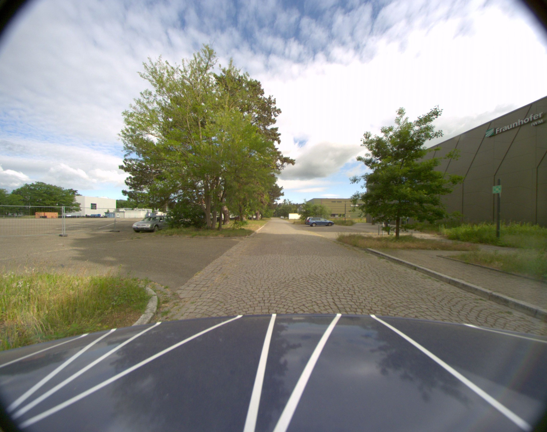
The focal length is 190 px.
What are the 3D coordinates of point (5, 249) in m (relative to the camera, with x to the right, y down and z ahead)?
(-12.43, 1.42, 8.86)

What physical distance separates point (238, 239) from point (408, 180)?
11.0 m

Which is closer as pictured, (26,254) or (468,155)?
(26,254)

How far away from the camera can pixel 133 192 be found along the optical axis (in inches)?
745

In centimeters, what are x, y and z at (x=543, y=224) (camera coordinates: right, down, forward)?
(1922, 48, 1375)

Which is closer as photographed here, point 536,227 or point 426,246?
point 426,246

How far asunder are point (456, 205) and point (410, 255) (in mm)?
18612

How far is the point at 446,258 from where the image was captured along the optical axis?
24.0 feet

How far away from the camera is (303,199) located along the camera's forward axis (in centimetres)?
4345

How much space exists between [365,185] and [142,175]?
19.9 m

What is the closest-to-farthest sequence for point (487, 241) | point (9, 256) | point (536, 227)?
point (9, 256) → point (487, 241) → point (536, 227)

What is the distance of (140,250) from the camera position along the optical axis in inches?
343

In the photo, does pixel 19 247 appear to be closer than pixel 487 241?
Yes

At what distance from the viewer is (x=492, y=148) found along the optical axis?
671 inches

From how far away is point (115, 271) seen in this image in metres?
5.77

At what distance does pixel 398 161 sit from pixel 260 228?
55.7 feet

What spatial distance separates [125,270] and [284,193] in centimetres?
5088

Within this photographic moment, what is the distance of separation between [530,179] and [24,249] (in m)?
31.6

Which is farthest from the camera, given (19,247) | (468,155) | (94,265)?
(468,155)

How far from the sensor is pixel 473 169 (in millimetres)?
18696

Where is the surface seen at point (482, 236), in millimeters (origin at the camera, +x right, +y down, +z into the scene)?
(11911, 1078, 11008)

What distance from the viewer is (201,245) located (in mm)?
10732

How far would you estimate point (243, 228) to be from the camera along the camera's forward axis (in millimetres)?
20936
